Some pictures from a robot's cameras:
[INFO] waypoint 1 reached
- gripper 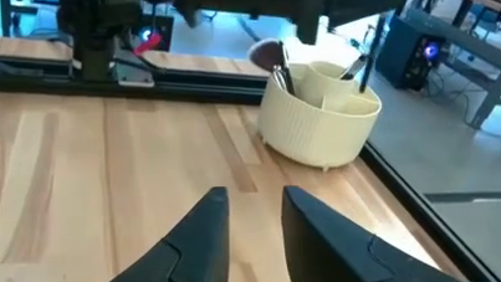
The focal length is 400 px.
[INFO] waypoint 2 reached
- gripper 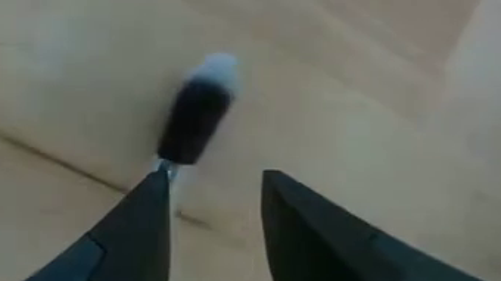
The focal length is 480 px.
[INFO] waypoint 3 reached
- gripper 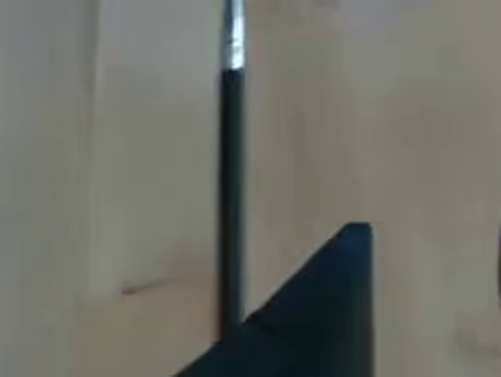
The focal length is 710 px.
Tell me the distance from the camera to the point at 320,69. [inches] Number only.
9.0
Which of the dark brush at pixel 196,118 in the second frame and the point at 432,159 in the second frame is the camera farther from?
point at 432,159 in the second frame
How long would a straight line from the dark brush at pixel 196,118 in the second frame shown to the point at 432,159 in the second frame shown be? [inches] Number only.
2.9
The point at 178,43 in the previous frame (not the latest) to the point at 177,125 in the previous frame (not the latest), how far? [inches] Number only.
0.8
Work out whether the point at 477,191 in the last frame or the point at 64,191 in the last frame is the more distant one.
point at 64,191 in the last frame
